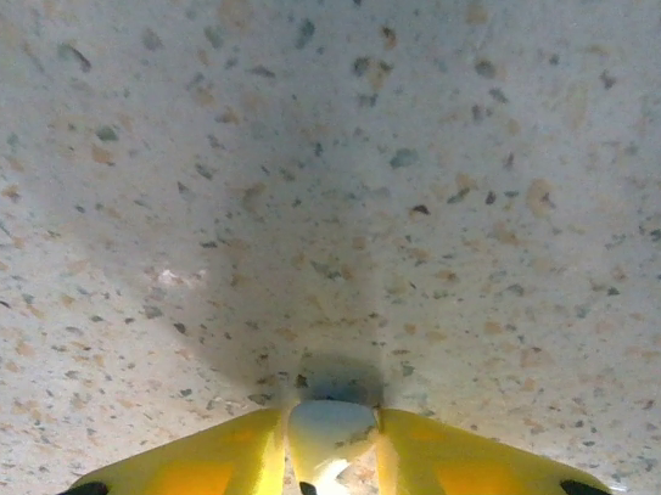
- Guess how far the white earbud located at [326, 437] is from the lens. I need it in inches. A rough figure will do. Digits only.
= 3
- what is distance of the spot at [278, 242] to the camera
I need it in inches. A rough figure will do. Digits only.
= 3
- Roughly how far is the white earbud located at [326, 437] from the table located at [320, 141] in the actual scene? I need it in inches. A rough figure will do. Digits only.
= 2
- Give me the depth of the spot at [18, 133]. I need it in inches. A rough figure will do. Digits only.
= 3
